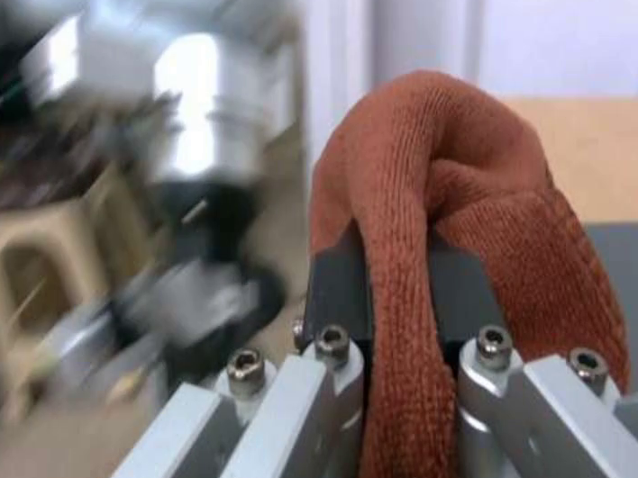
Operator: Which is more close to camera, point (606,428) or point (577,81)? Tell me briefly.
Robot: Of point (606,428) and point (577,81), nearest the camera position is point (606,428).
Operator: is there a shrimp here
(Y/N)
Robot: N
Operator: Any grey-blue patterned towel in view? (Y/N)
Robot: N
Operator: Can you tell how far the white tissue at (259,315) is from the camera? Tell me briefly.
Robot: I'd need a view that shows the white tissue, and this one doesn't.
